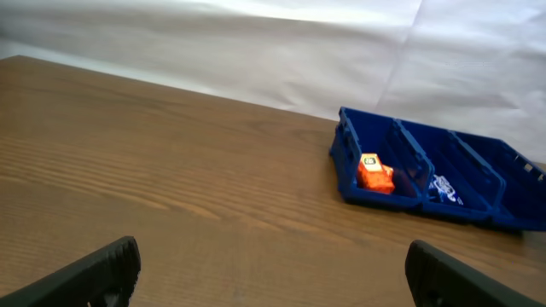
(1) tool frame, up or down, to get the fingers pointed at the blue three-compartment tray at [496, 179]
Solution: down
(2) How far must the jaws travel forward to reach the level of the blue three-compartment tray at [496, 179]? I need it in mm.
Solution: 260 mm
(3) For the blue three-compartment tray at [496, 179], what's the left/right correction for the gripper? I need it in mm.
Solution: right: 289 mm
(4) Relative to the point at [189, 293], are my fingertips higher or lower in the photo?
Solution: higher
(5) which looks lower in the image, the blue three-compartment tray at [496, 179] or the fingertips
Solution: the fingertips
